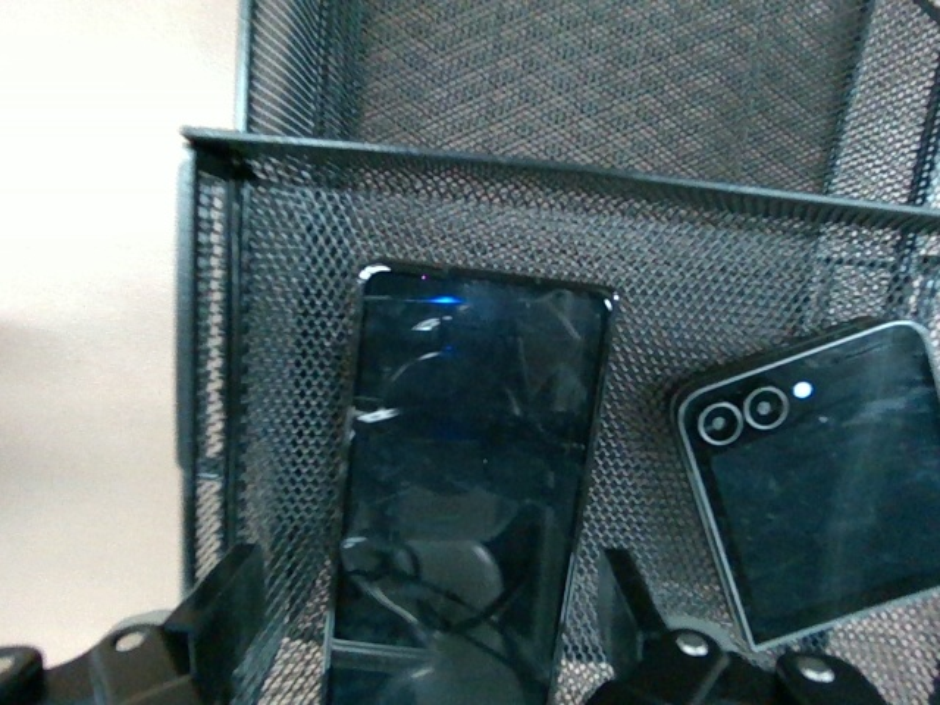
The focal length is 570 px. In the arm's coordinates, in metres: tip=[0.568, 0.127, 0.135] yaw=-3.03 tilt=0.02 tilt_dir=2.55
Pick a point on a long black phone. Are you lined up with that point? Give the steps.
Long black phone: pixel (470, 500)
Where the gripper would land: (436, 559)
Error right in the picture: about 0.010 m
Error up in the picture: about 0.018 m
Picture right, in the arm's axes = (cos(yaw), sin(yaw)) = (cos(-3.03), sin(-3.03)) = (-0.994, -0.111)
Picture up, in the arm's axes = (-sin(yaw), cos(yaw)) = (0.111, -0.994)
Move = error right * picture right + error up * picture up = 0.010 * (-0.994, -0.111) + 0.018 * (0.111, -0.994) = (-0.008, -0.019) m
Target = tip + move = (0.568, 0.127) + (-0.008, -0.019) = (0.560, 0.108) m
Distance to move = sqrt((-0.008)^2 + (-0.019)^2) = 0.021 m
Lined up (within 0.02 m)? 0.021 >= 0.02, so no
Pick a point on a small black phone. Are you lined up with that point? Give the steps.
Small black phone: pixel (830, 479)
Where the gripper would land: (436, 559)
Error right in the picture: about 0.111 m
Error up in the picture: about 0.024 m
Picture right, in the arm's axes = (cos(yaw), sin(yaw)) = (cos(-3.03), sin(-3.03)) = (-0.994, -0.111)
Picture up, in the arm's axes = (-sin(yaw), cos(yaw)) = (0.111, -0.994)
Move = error right * picture right + error up * picture up = 0.111 * (-0.994, -0.111) + 0.024 * (0.111, -0.994) = (-0.108, -0.036) m
Target = tip + move = (0.568, 0.127) + (-0.108, -0.036) = (0.460, 0.091) m
Distance to move = sqrt((-0.108)^2 + (-0.036)^2) = 0.114 m
Lined up (within 0.02 m)? 0.114 >= 0.02, so no
